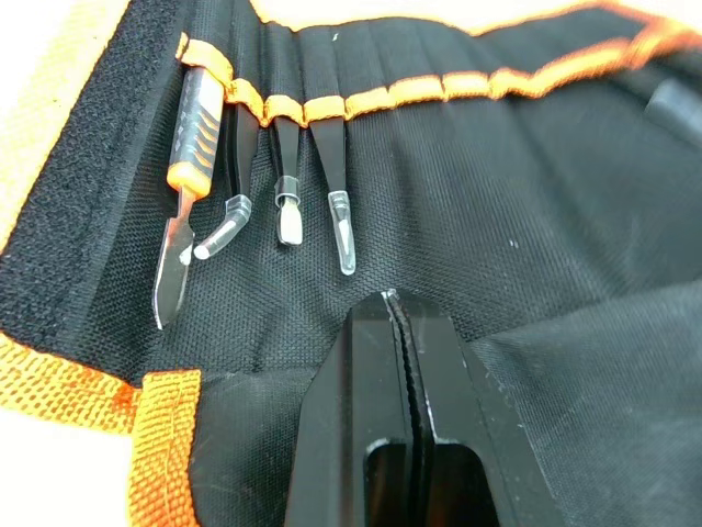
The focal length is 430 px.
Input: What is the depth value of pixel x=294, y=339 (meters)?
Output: roughly 0.099 meters
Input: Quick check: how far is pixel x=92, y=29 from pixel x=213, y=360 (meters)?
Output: roughly 0.081 meters
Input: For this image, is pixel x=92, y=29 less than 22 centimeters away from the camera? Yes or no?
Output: yes
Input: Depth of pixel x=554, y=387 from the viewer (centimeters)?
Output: roughly 8.8 centimeters
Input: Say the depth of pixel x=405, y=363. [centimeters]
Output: roughly 7.0 centimeters
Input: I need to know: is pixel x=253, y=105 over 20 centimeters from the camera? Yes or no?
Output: no
